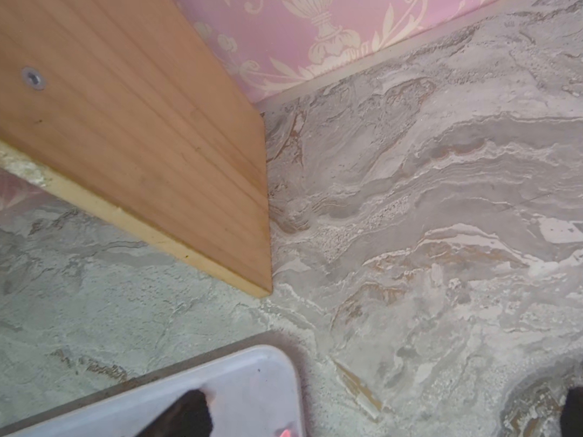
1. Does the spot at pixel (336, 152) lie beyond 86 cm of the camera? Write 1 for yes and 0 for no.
0
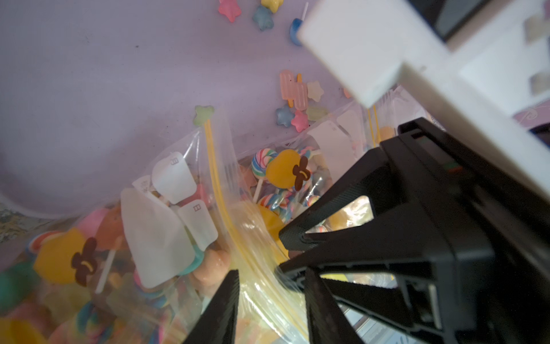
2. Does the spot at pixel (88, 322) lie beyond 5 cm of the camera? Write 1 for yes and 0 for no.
1
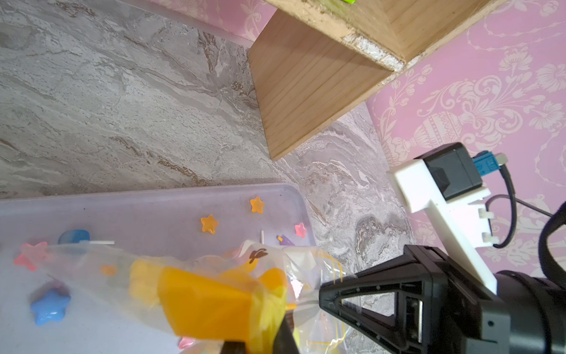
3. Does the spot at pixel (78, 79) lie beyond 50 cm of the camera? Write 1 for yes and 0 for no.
0
